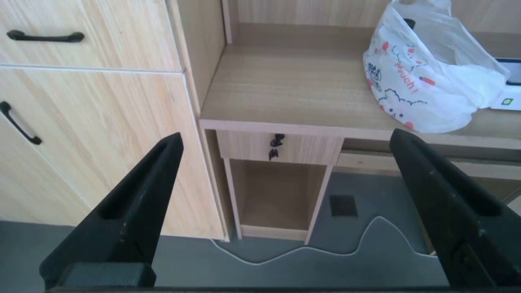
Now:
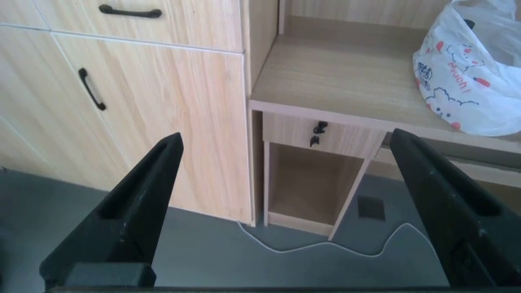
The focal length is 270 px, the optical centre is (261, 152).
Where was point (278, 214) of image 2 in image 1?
[250, 226]
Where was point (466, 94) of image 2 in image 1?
[414, 93]
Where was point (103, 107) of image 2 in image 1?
[38, 141]
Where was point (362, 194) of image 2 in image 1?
[333, 193]
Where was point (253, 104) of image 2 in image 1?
[204, 123]
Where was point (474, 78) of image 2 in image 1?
[420, 78]
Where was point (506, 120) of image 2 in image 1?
[454, 116]
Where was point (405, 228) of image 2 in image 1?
[378, 221]
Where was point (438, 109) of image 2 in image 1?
[391, 110]
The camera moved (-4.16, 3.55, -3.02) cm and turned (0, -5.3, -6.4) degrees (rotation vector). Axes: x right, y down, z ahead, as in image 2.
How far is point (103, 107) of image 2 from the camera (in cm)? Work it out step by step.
Match in image 1: (38, 141)
Lens distortion: small
With the camera's turn undone = (38, 141) rotated by (0, 5.3, 6.4) degrees = (79, 120)
Disparity in x = 79 − 103 = -24 px
Pixels from centre = 79 − 261 = -182 px
Depth = (focal length × move right − pixels from centre × move ahead) ÷ disparity = (270 × (-4.16) − (-182) × (-3.02)) ÷ (-24) = (-1123.2 − 549.64) ÷ (-24) = -1672.84 ÷ (-24) = 69.7 cm
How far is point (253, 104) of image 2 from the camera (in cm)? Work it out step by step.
Match in image 1: (204, 123)
Lens distortion: small
With the camera's turn undone = (204, 123) rotated by (0, 5.3, 6.4) degrees = (233, 119)
Disparity in x = 233 − 253 = -20 px
Pixels from centre = 233 − 261 = -28 px
Depth = (focal length × move right − pixels from centre × move ahead) ÷ disparity = (270 × (-4.16) − (-28) × (-3.02)) ÷ (-20) = (-1123.2 − 84.56) ÷ (-20) = -1207.76 ÷ (-20) = 60.4 cm
